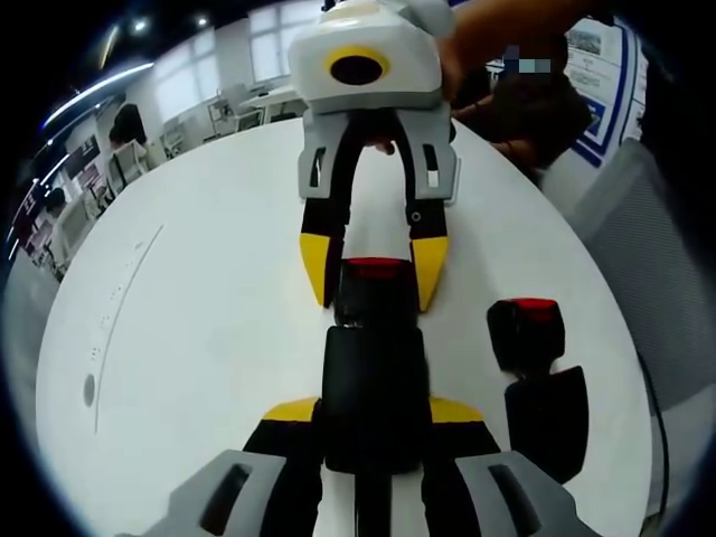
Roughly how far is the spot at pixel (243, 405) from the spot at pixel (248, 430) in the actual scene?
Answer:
Looks like 1.6 cm.
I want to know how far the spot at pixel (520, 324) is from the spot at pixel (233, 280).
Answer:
About 21.2 cm.
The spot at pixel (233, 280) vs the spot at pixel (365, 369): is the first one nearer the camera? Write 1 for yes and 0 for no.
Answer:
0
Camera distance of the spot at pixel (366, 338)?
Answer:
Around 11.5 cm.
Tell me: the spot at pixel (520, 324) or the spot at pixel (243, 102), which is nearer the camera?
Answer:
The spot at pixel (520, 324) is closer to the camera.
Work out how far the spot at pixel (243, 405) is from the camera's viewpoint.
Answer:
11.8 cm or so.
